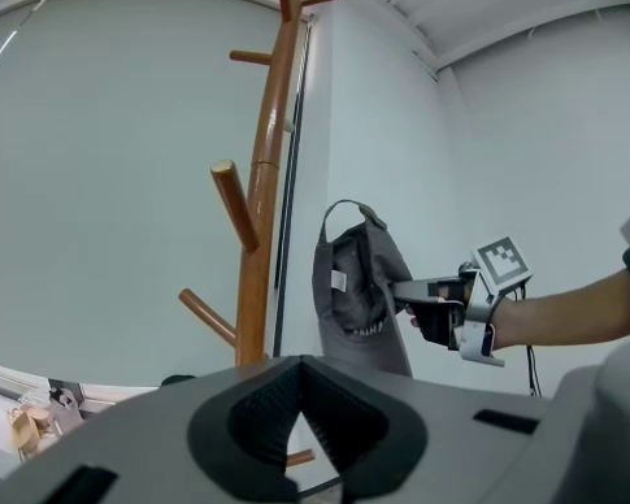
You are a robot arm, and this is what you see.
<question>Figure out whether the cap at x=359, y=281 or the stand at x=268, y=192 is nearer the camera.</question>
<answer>Of the stand at x=268, y=192 and the cap at x=359, y=281, the shallower in depth is the stand.</answer>
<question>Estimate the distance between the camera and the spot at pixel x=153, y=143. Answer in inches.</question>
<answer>The estimated depth of the spot at pixel x=153, y=143 from the camera is 19 inches.</answer>
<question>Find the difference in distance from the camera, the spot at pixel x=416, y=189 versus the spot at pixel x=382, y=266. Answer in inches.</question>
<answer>Subtracting the depth of the spot at pixel x=382, y=266 from that of the spot at pixel x=416, y=189 gives 20 inches.</answer>
